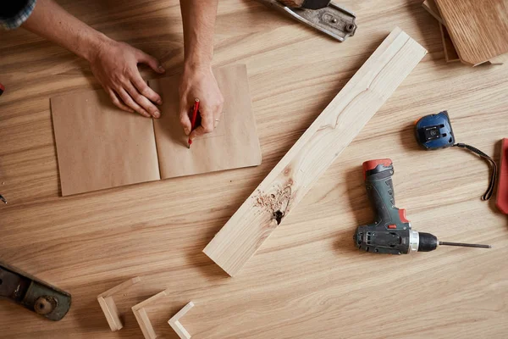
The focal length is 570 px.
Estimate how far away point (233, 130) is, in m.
1.14
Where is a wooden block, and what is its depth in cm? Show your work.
Position in the image: (315, 151)
Edge pixels: (218, 264), (411, 39)
Apparent span = √((411 − 218)² + (264 − 39)²) = 296 px
True span ≈ 58.9 cm
Distance = focal length × true span ÷ apparent span = 570 × 58.9 ÷ 296 = 113.4 cm
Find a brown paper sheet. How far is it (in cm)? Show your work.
Position in the image: (147, 140)
Edge pixels: (57, 148), (254, 125)
Apparent span = √((254 − 57)² + (148 − 125)²) = 198 px
True span ≈ 40.0 cm
Distance = focal length × true span ÷ apparent span = 570 × 40.0 ÷ 198 = 115.2 cm
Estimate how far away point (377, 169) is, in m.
1.11
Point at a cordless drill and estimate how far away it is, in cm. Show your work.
Position in the image: (390, 218)
Edge pixels: (363, 163), (414, 250)
Apparent span = √((414 − 363)² + (250 − 163)²) = 101 px
True span ≈ 19.5 cm
Distance = focal length × true span ÷ apparent span = 570 × 19.5 ÷ 101 = 110.0 cm
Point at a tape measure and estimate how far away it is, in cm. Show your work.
Position in the image: (445, 139)
Edge pixels: (418, 119), (494, 180)
Apparent span = √((494 − 418)² + (180 − 119)²) = 97 px
True span ≈ 19.4 cm
Distance = focal length × true span ÷ apparent span = 570 × 19.4 ÷ 97 = 114.0 cm
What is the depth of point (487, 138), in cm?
116.0
